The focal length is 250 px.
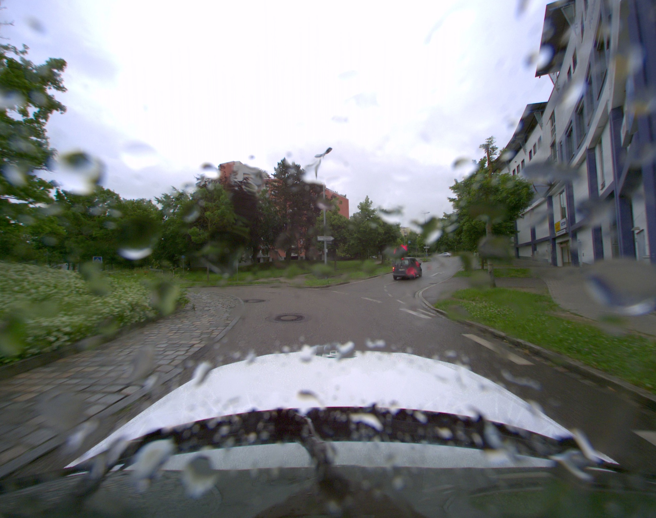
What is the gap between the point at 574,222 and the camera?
21369 millimetres

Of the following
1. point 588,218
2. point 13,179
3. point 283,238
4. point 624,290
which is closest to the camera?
point 13,179

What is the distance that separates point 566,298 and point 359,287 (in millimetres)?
9479

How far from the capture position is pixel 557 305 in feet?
23.8

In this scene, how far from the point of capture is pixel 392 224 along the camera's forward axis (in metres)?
46.8

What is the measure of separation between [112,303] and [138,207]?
6130 cm

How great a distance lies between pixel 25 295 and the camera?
16.3 ft

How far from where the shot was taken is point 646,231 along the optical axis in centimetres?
580

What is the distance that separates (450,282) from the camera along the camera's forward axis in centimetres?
1647

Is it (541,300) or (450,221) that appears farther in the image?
(450,221)

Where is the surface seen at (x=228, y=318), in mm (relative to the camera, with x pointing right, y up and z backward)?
(-2692, -1552, -6357)

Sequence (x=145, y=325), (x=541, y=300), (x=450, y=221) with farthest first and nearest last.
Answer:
1. (x=450, y=221)
2. (x=541, y=300)
3. (x=145, y=325)

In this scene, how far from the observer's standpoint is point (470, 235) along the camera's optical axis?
67.7ft

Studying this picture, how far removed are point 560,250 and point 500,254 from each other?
21575 millimetres

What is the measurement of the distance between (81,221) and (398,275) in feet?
102

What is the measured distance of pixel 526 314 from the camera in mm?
5624

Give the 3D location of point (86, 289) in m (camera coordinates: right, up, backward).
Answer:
(-6.57, -0.84, -6.55)

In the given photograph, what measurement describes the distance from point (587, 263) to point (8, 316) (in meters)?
29.6

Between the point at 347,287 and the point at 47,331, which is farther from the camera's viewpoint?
the point at 347,287

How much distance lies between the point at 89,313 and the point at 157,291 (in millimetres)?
2765

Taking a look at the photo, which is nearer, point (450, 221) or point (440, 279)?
point (440, 279)

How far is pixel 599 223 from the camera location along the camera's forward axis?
51.3 ft

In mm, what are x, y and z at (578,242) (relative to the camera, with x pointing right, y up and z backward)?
(21263, 1294, -21211)
